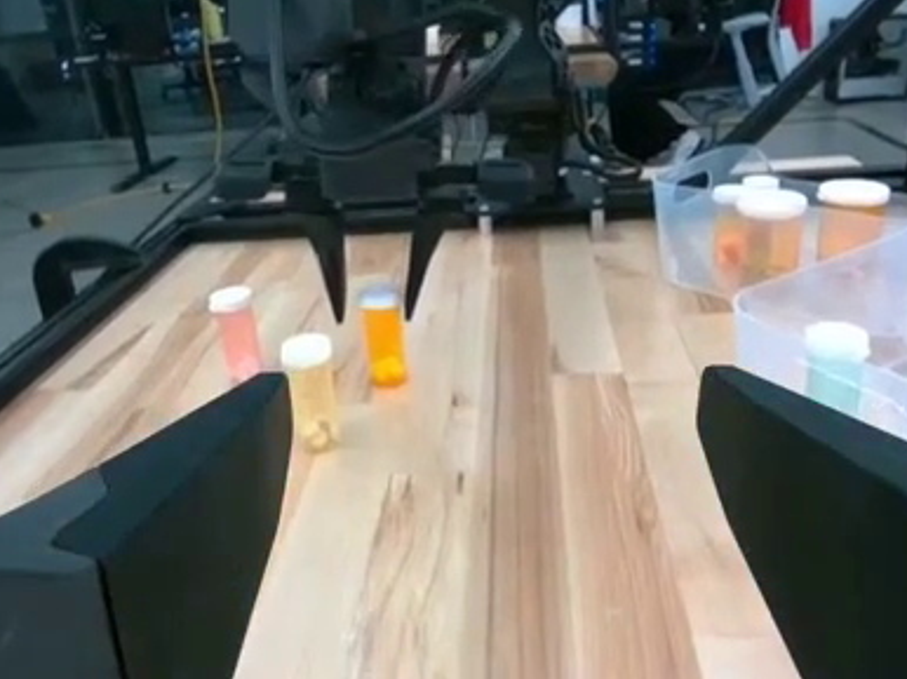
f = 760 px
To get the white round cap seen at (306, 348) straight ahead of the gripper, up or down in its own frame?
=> Down.
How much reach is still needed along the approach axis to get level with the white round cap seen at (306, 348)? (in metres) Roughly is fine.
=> About 0.27 metres.
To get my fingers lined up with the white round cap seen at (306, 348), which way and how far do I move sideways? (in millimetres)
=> 73 millimetres left.
